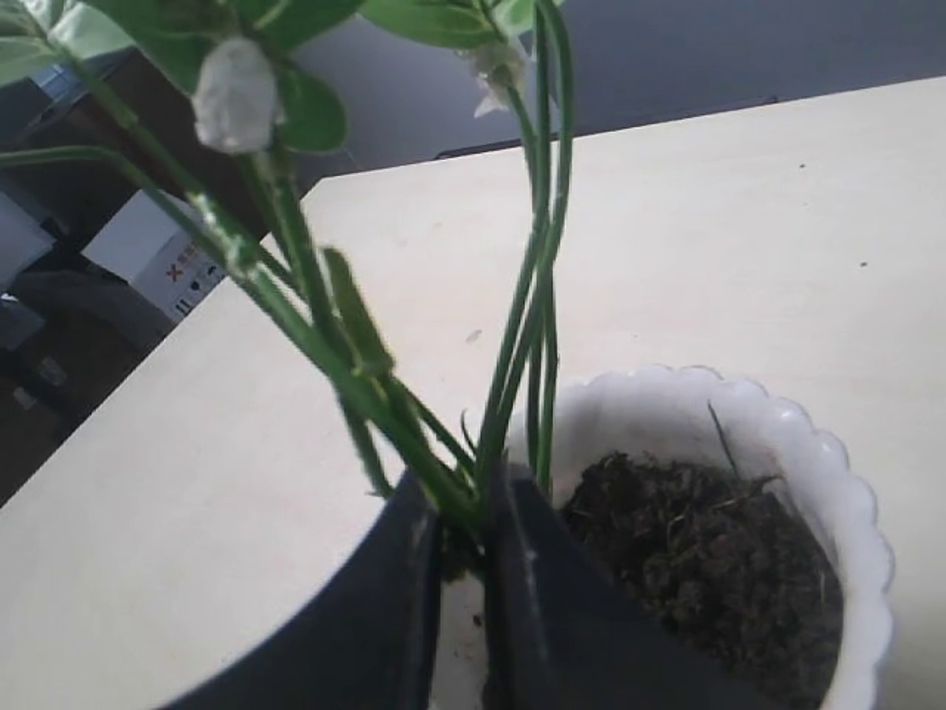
Query: Looking at the image, how far left or right of the fingertips is the soil seen at (710, 570) in mm? Positive means left.
Result: -57
Query: How far in front of the end effector tip, along its axis, is the soil seen at (710, 570) in mm?
Result: 40
Query: In the camera's picture, would you move the gripper up or down to point at the soil seen at (710, 570)?
Result: down
